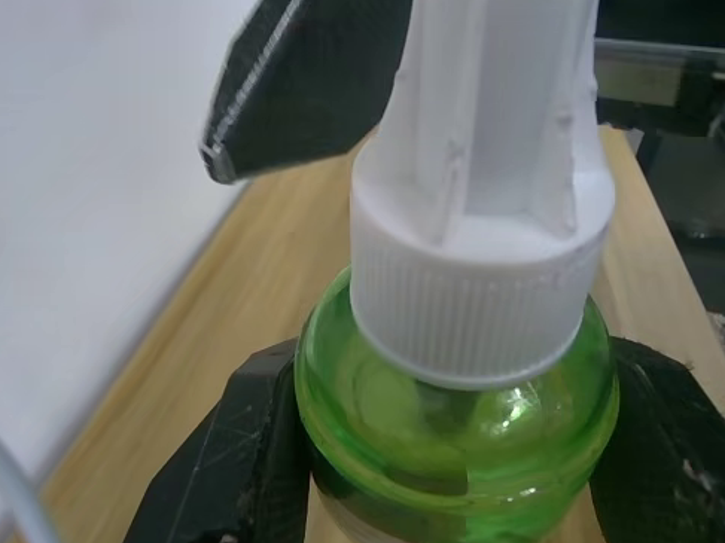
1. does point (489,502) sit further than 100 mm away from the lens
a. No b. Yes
a.
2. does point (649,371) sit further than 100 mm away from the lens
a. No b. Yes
a.
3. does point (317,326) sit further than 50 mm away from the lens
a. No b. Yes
b.
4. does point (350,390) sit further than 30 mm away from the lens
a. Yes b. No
a.
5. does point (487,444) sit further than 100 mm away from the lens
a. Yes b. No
b.
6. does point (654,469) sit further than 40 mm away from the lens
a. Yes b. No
a.
